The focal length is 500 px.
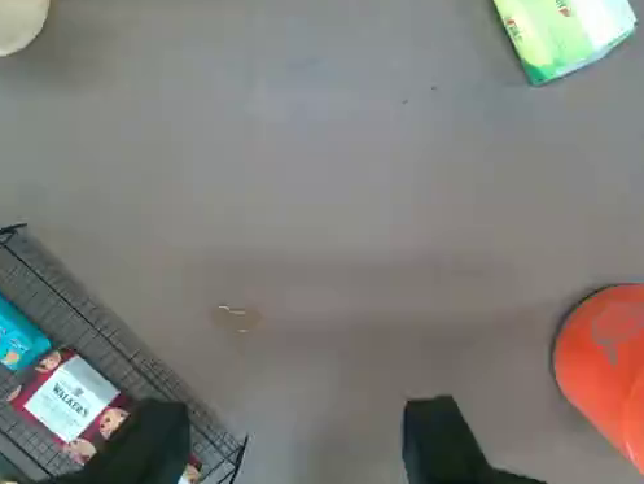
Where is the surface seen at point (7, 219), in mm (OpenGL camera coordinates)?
(-392, 27, -627)

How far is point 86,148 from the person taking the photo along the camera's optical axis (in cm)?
61.0

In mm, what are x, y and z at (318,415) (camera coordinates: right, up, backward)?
(-5, -230, -660)

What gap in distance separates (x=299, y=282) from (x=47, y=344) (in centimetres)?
32.1

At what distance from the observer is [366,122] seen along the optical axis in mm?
596

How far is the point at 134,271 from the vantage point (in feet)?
2.081

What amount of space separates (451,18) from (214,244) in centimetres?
38.7

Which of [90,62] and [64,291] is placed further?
[64,291]

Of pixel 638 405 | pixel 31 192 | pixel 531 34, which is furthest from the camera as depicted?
pixel 31 192

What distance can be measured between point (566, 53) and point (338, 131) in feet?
0.851

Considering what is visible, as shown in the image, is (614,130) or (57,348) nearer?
(614,130)

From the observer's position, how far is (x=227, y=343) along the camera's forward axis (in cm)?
64.7

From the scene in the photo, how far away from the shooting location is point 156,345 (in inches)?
25.59

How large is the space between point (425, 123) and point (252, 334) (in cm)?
33.8

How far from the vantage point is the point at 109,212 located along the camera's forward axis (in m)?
0.622

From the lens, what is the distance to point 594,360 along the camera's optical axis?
0.535 meters

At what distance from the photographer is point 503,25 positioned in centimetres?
57.3

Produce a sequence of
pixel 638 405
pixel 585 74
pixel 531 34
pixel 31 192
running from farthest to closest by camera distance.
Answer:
pixel 31 192, pixel 585 74, pixel 531 34, pixel 638 405

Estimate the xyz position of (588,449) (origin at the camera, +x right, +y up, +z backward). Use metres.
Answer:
(0.359, -0.279, -0.658)

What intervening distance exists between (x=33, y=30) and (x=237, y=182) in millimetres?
290

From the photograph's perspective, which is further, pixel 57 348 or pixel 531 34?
pixel 57 348

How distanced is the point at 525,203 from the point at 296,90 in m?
0.308

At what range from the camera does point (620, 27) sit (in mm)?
513
